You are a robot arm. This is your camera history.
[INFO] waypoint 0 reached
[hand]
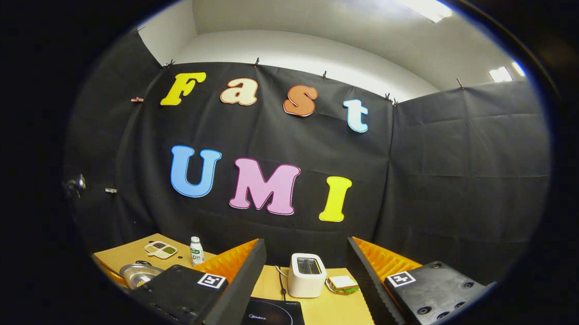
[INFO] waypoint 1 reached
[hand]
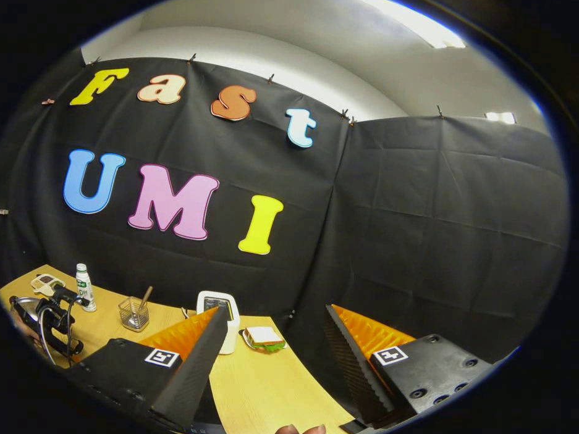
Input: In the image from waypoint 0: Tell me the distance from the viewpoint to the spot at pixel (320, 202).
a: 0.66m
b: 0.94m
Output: b: 0.94m
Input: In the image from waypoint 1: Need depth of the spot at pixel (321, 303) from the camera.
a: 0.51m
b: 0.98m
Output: b: 0.98m
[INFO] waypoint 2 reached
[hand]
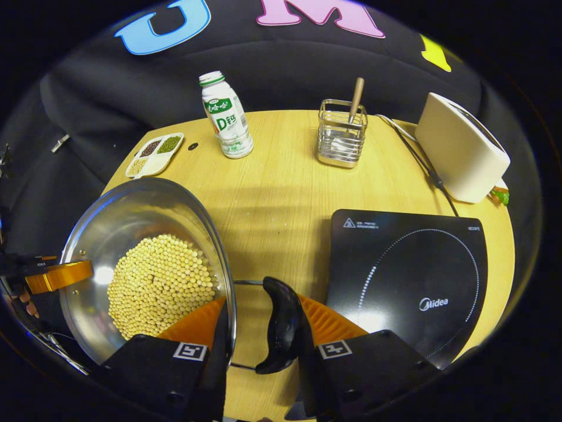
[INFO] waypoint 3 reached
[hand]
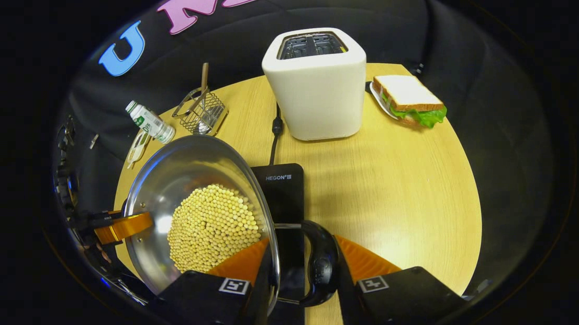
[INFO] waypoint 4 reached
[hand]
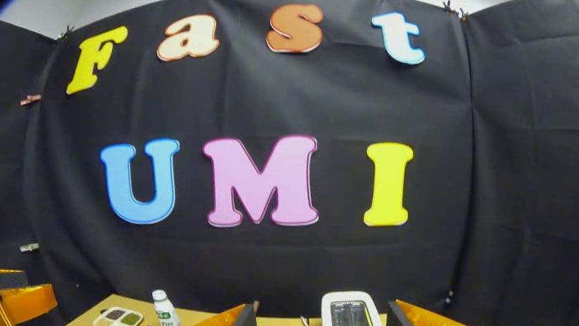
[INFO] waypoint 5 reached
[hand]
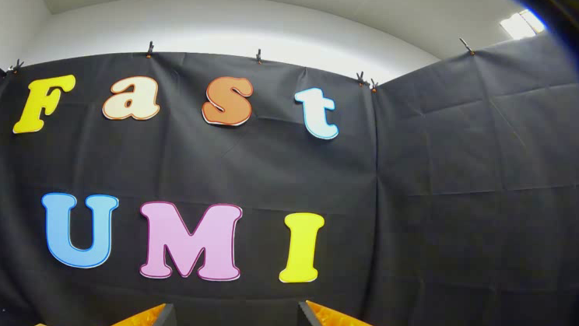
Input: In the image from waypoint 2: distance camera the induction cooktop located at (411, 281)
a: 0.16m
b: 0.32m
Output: a: 0.16m
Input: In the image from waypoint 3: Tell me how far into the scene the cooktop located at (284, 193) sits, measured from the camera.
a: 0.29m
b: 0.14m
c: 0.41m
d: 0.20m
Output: d: 0.20m
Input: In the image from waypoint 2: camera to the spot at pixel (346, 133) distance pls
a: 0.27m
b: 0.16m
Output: a: 0.27m
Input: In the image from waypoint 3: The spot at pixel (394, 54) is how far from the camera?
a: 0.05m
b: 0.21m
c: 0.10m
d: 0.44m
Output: d: 0.44m
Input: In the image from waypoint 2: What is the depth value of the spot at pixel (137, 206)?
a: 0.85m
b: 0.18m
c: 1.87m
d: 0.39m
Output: b: 0.18m
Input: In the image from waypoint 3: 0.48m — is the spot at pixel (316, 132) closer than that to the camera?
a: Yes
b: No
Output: a: Yes
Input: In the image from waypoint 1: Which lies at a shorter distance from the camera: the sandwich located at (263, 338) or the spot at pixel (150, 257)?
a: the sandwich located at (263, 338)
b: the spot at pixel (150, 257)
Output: a: the sandwich located at (263, 338)
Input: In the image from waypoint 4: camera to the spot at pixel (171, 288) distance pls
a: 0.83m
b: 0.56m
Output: a: 0.83m
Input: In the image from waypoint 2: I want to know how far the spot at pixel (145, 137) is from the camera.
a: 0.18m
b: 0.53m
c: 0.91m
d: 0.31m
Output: b: 0.53m
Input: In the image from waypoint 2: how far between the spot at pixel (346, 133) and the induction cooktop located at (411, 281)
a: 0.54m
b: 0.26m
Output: b: 0.26m
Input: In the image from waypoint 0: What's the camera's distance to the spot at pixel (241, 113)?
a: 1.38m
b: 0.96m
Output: b: 0.96m
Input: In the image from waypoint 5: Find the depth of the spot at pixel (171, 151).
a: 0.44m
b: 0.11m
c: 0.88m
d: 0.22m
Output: c: 0.88m
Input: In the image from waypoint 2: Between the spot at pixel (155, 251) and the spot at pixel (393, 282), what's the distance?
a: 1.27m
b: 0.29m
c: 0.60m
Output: b: 0.29m
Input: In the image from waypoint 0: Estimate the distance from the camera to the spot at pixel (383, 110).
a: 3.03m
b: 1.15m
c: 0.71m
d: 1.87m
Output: b: 1.15m
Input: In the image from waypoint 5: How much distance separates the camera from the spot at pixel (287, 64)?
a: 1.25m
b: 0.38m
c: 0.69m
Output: a: 1.25m
